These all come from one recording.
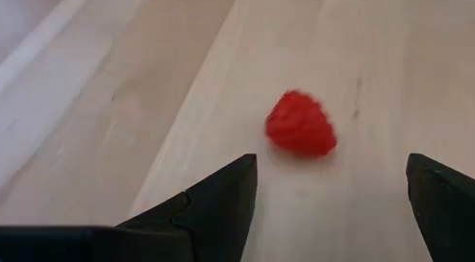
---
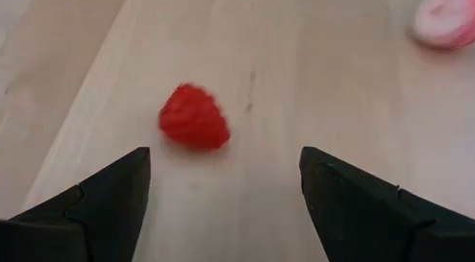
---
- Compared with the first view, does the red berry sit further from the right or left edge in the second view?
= right
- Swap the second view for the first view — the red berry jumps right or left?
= right
